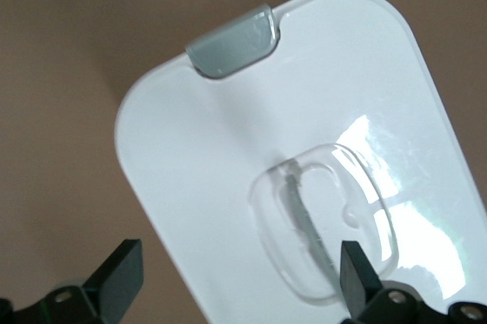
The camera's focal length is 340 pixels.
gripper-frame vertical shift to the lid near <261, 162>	Up 3.2 cm.
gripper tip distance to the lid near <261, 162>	9.5 cm.
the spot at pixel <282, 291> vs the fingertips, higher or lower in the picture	Lower.
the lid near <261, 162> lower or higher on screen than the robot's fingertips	Higher.
